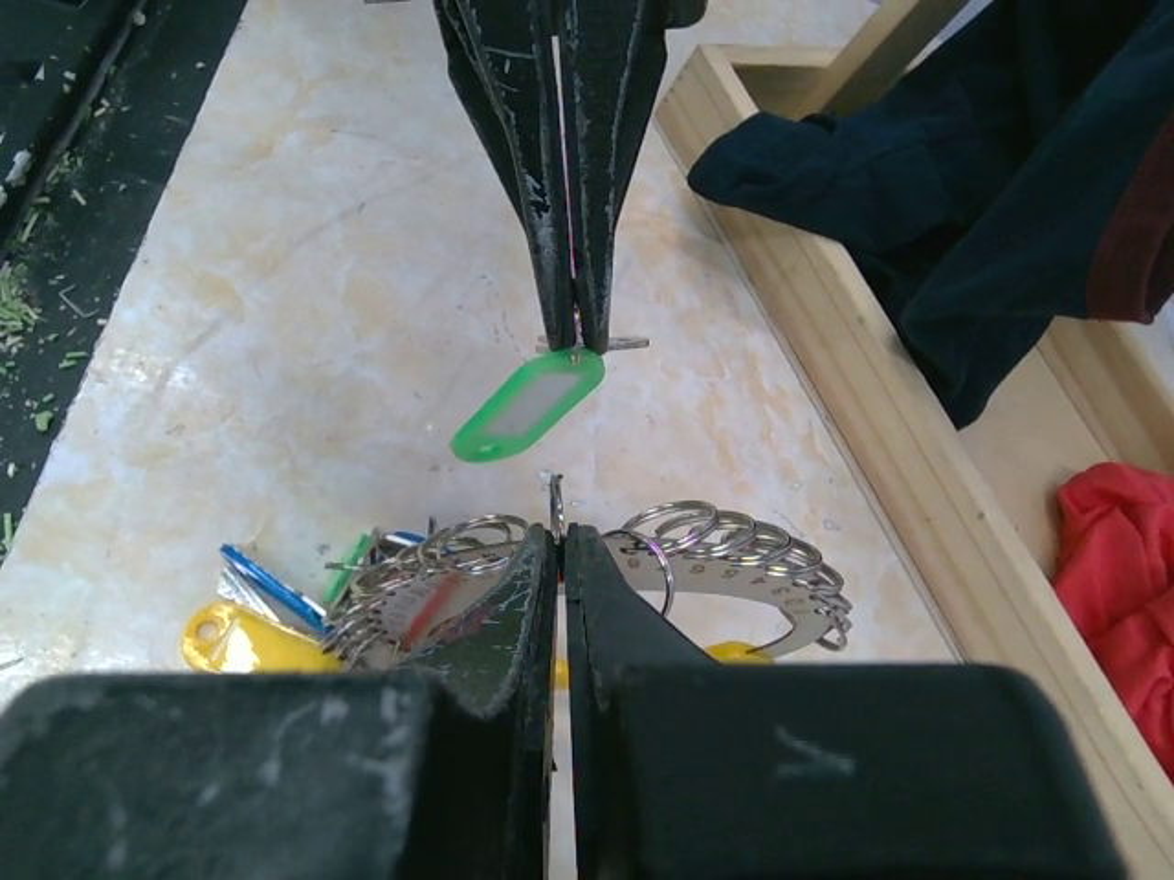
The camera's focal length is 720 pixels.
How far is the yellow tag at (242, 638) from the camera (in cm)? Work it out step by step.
Actual size ≈ 3.7 cm
Opposite edges: (182, 638), (310, 638)
Size in the image = 310 - 182 = 128 px
Distance from the camera = focal length × actual size / size in the image = 720 × 3.7 / 128 = 20.8 cm
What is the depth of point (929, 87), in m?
0.414
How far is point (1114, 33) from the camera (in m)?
0.367
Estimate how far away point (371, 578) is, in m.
0.183
